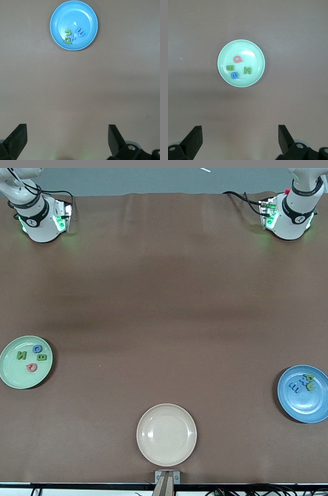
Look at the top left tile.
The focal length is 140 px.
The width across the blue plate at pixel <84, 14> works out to 0.198 meters.
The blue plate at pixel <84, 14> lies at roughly 0.573 meters from the camera.
